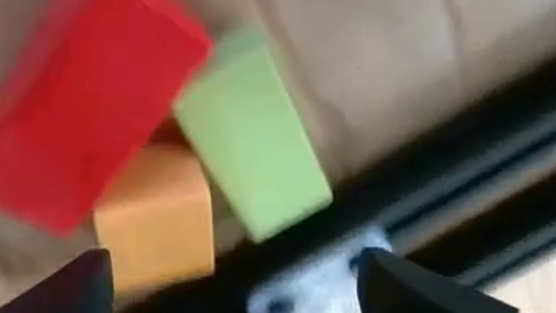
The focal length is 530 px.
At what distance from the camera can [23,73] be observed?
0.12m

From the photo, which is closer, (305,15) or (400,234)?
(305,15)

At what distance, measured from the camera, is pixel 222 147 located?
0.15m

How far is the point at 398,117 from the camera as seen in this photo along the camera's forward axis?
19.4 cm

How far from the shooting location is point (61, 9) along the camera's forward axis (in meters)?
0.12

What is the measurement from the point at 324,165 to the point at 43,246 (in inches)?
3.95

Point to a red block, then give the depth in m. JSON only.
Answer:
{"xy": [86, 86], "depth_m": 0.115}

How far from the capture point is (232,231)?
188 mm

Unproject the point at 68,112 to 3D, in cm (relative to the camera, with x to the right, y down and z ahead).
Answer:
(-4.7, -1.0, 11.6)

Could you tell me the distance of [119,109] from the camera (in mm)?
121

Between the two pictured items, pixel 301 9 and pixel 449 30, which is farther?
pixel 449 30

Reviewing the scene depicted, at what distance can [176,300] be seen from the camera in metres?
0.18

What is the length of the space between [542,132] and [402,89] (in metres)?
0.05

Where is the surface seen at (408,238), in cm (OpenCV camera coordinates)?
(4.6, 3.0, 20.3)

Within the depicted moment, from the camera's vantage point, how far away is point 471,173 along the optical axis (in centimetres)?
19.6

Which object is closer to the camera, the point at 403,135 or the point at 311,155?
the point at 311,155

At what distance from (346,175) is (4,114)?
0.12 m
